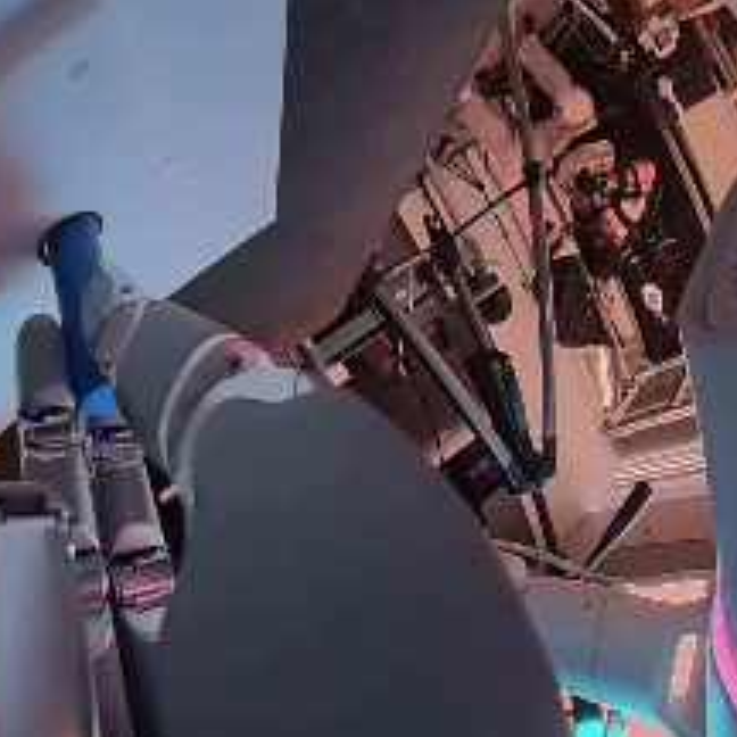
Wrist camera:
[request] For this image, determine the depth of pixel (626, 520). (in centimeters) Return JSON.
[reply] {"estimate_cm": 68.0}
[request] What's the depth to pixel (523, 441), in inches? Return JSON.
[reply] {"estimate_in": 28.0}
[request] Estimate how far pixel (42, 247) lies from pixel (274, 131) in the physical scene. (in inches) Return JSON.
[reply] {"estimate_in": 3.7}
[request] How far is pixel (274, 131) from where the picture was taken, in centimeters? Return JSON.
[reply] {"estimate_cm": 17.1}
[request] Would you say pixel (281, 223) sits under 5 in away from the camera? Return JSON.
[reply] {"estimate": false}
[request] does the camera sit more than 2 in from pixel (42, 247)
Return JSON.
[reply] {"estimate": true}
